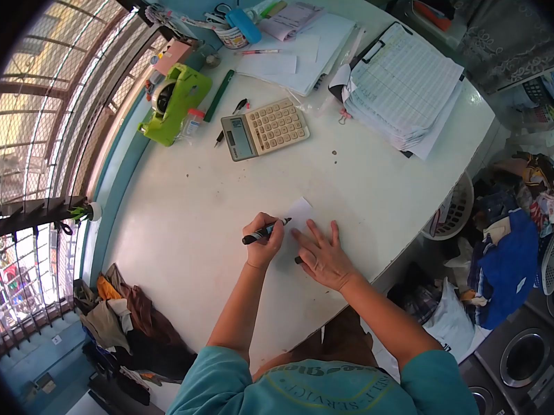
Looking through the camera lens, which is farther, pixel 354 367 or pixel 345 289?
pixel 345 289

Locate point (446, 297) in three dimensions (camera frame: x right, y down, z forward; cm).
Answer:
(71.9, 37.3, 62.9)

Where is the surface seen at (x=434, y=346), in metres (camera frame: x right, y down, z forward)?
(0.257, 0.225, 0.218)

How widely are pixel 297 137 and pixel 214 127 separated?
0.683 ft

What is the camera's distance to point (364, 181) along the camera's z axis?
1.391ft

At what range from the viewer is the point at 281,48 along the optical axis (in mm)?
399

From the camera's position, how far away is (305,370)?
0.26 metres

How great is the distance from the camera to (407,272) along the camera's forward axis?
894mm

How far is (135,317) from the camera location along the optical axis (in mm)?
534

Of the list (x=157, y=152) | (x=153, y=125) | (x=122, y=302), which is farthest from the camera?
(x=122, y=302)

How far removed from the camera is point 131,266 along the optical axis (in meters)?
0.59

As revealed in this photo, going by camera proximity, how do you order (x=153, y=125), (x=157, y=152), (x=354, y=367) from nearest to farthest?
(x=354, y=367) → (x=153, y=125) → (x=157, y=152)

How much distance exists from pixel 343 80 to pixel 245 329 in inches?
22.00

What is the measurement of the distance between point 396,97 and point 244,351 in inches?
25.96

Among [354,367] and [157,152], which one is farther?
[157,152]

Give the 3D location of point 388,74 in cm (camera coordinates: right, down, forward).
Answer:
(25.0, -31.9, 37.7)

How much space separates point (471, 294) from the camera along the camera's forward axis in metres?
0.61

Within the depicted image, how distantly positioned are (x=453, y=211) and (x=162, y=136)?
3.945ft

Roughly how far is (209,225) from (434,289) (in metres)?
0.94

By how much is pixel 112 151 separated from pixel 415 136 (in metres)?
0.78

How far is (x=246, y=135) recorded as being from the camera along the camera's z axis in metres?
0.44

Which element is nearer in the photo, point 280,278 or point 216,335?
point 216,335

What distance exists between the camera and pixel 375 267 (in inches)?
17.31
